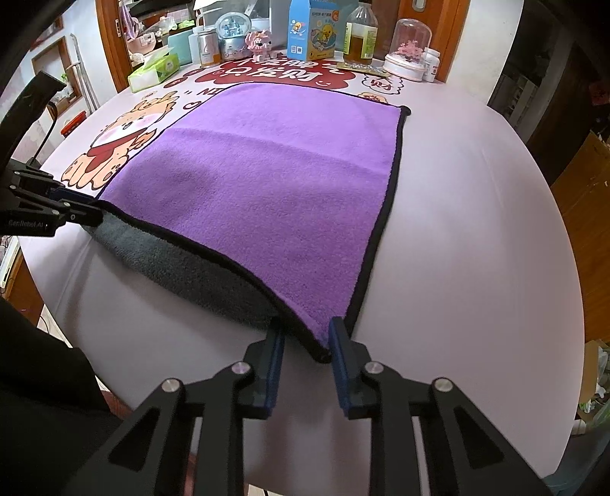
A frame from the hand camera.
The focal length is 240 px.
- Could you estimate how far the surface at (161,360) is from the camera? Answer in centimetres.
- Depth: 12.1 centimetres.
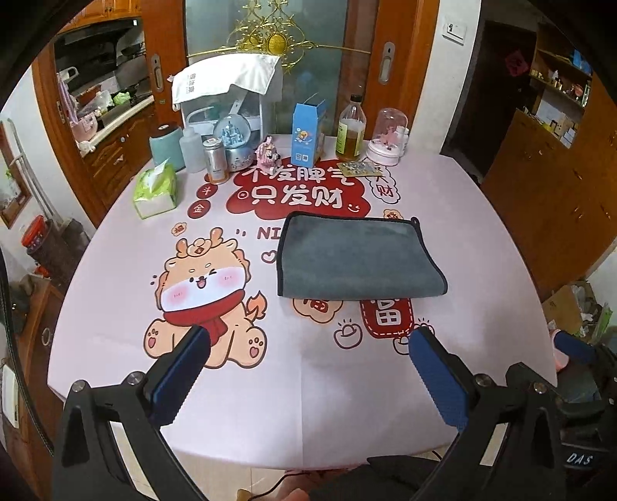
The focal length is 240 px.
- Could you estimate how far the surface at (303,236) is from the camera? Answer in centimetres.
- Depth: 44.0 centimetres.
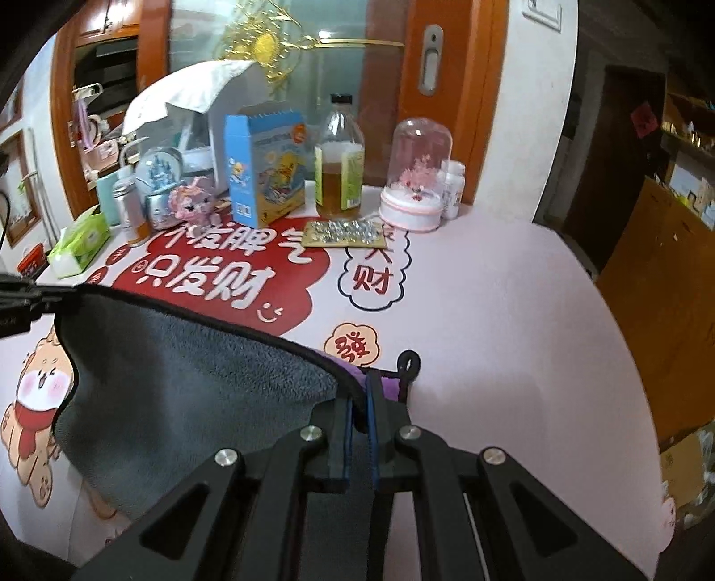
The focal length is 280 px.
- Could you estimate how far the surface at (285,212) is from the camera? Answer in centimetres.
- Depth: 42.5 centimetres.
